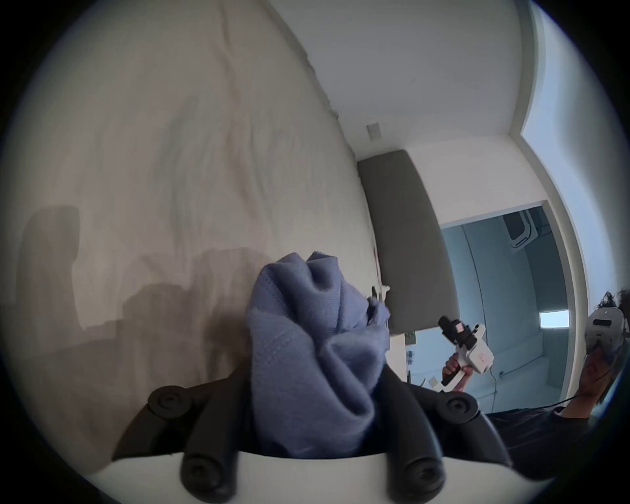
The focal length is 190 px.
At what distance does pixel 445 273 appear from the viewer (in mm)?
1024

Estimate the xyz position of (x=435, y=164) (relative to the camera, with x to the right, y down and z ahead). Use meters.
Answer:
(1.068, -0.783, 1.316)

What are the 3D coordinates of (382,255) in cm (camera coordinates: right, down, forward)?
(46.9, 1.8, 124.5)

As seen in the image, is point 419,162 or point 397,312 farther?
point 419,162

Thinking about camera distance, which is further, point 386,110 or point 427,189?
point 427,189

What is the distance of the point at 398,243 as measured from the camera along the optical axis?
1.219 metres

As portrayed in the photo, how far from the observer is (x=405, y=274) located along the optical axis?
1138mm

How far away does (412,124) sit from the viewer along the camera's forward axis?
3.966 feet

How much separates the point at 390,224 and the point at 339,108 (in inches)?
37.97

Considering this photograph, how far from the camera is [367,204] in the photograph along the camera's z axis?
1.411 meters

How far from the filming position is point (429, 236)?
1.137 metres

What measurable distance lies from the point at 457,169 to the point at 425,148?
37.4 centimetres

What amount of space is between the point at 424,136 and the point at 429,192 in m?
0.584

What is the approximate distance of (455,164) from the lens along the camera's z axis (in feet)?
4.039

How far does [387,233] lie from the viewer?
127.5 centimetres

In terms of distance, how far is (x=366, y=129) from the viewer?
1.302 meters

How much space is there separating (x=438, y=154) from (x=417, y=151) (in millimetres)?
207

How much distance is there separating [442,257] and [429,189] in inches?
23.66

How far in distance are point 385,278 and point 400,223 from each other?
0.416m

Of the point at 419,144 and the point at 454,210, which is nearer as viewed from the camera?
the point at 454,210

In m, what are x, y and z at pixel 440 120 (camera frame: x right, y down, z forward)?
(1.089, -1.156, 1.112)
